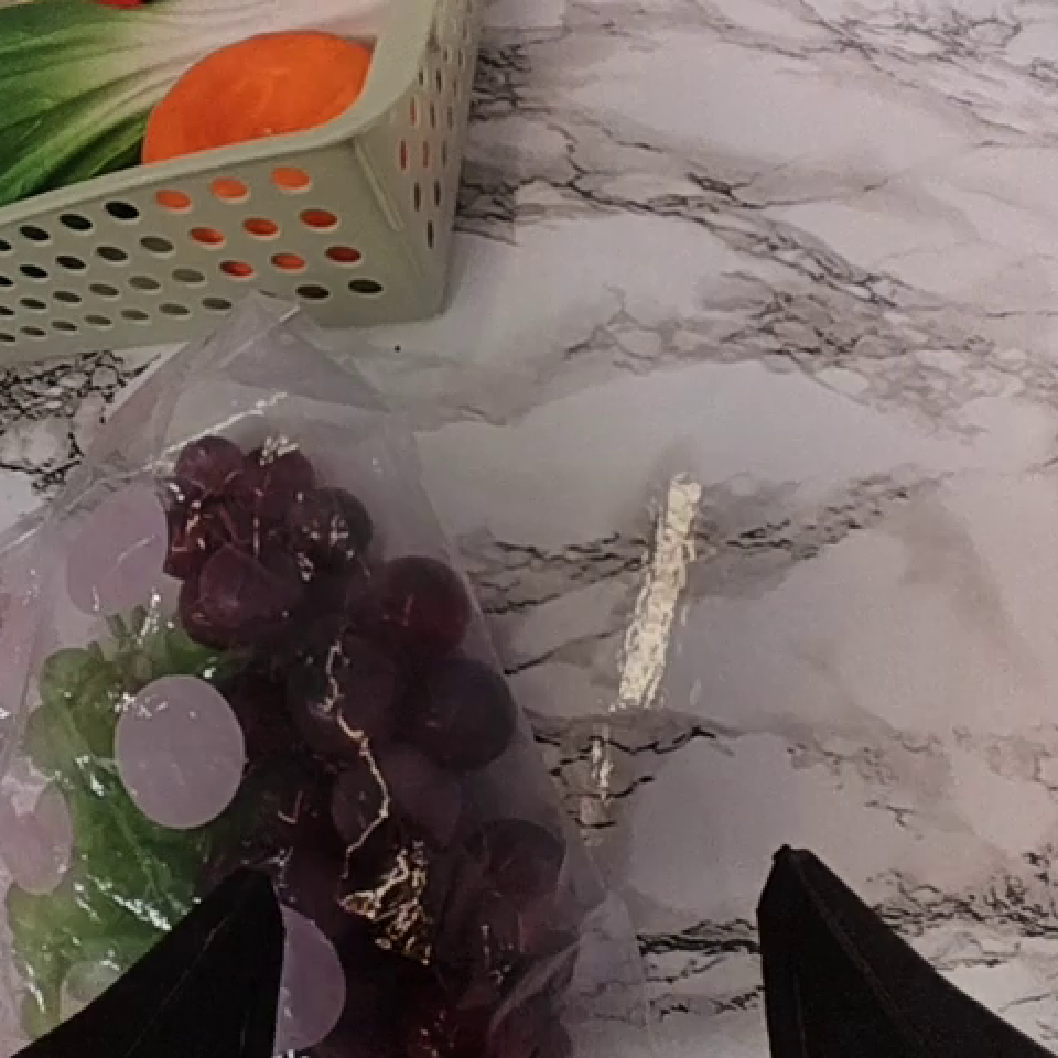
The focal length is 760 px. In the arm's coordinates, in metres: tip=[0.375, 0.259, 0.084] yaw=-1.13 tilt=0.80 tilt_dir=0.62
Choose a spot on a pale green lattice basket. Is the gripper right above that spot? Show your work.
Pale green lattice basket: pixel (329, 219)
Where the gripper would land: (548, 874)
Gap right in the picture ≈ -0.045 m
Gap up in the picture ≈ 0.134 m
Picture right, in the arm's axes = (cos(yaw), sin(yaw)) = (cos(-1.13), sin(-1.13)) = (0.427, -0.904)
Picture up, in the arm's axes = (-sin(yaw), cos(yaw)) = (0.904, 0.427)
Move = gap right * picture right + gap up * picture up = -0.045 * (0.427, -0.904) + 0.134 * (0.904, 0.427) = (0.102, 0.098) m
Target = tip + move = (0.375, 0.259) + (0.102, 0.098) = (0.477, 0.357) m
Distance to move = sqrt(0.102^2 + 0.098^2) = 0.141 m
Lined up (within 0.02 m)? 0.141 >= 0.02, so no
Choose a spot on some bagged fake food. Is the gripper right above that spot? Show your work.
Bagged fake food: pixel (261, 688)
Where the gripper would land: (548, 874)
Gap right in the picture ≈ -0.045 m
Gap up in the picture ≈ 0.031 m
Picture right, in the arm's axes = (cos(yaw), sin(yaw)) = (cos(-1.13), sin(-1.13)) = (0.427, -0.904)
Picture up, in the arm's axes = (-sin(yaw), cos(yaw)) = (0.904, 0.427)
Move = gap right * picture right + gap up * picture up = -0.045 * (0.427, -0.904) + 0.031 * (0.904, 0.427) = (0.009, 0.054) m
Target = tip + move = (0.375, 0.259) + (0.009, 0.054) = (0.384, 0.313) m
Distance to move = sqrt(0.009^2 + 0.054^2) = 0.055 m
Lined up (within 0.02 m)? 0.055 >= 0.02, so no
